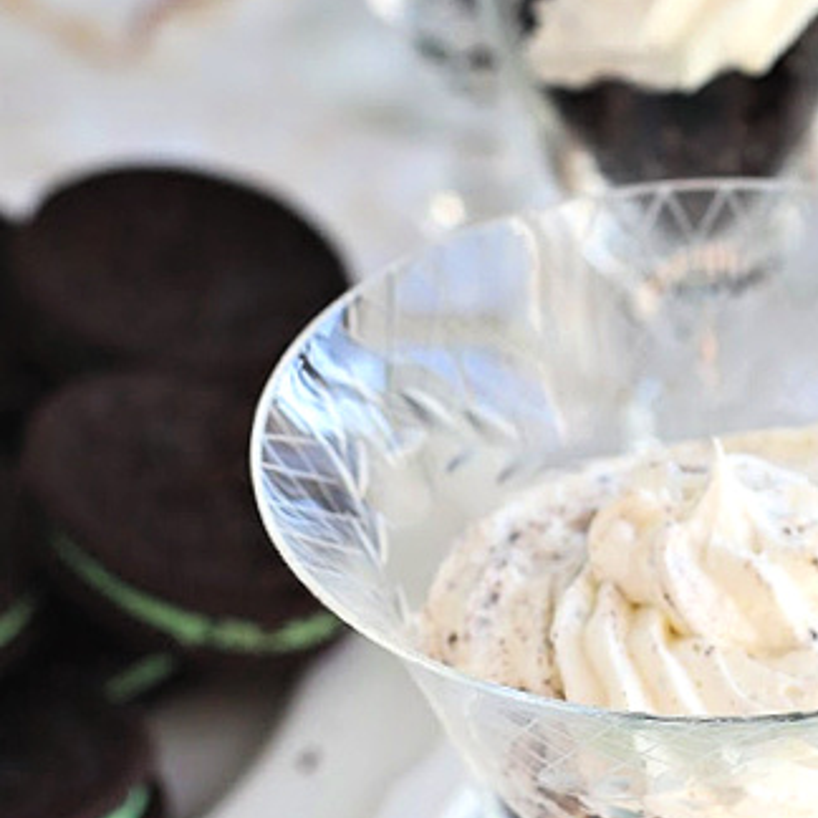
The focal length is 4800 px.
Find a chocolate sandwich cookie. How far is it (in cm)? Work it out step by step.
Location: (162, 521)
Endpoints: (61, 390), (273, 660)
Span in the image = sqrt((273 - 61)**2 + (660 - 390)**2) = 343 px
Actual span ~ 4.2 cm
Distance = focal length * actual span / span in the image = 4800 * 4.2 / 343 = 58.8 cm
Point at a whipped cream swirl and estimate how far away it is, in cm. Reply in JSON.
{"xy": [748, 619], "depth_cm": 48.8}
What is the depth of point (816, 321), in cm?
53.7
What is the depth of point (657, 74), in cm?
59.7
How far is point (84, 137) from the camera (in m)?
0.739
